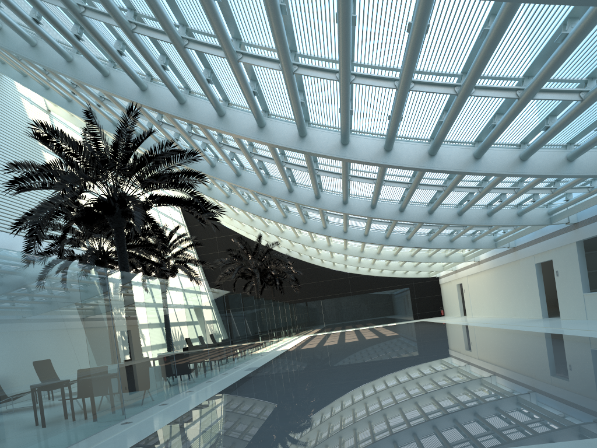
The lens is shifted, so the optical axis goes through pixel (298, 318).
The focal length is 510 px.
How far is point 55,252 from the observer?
17.5 metres

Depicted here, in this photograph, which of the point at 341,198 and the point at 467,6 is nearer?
the point at 467,6

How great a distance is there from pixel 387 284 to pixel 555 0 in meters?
37.0

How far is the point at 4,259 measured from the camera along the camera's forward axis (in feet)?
20.3

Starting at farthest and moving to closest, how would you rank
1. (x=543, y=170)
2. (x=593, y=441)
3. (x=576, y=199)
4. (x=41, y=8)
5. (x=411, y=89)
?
1. (x=576, y=199)
2. (x=543, y=170)
3. (x=41, y=8)
4. (x=411, y=89)
5. (x=593, y=441)

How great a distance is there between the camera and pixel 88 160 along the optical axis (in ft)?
38.8

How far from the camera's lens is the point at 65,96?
58.2 feet

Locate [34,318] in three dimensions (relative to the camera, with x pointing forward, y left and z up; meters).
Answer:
(6.60, 3.43, 0.01)

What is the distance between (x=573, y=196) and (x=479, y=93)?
1042 centimetres

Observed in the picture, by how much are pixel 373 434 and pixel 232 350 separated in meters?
12.2

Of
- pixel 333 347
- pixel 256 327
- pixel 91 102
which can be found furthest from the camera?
pixel 256 327

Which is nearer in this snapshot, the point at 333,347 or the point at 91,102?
the point at 91,102

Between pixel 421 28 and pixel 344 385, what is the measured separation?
19.4ft

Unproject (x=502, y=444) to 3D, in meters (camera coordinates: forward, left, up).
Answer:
(4.53, -1.81, -1.12)

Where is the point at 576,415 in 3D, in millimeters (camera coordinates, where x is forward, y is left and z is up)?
(5171, -2832, -980)

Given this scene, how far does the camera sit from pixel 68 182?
10330 millimetres

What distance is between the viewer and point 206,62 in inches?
384

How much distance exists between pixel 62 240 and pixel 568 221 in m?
15.3

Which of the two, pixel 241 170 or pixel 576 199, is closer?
pixel 576 199

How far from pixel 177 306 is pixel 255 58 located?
6.02 meters

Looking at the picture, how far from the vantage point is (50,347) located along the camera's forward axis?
6.86 m

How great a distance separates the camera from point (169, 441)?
260 inches

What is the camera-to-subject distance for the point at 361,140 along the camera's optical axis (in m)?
11.2
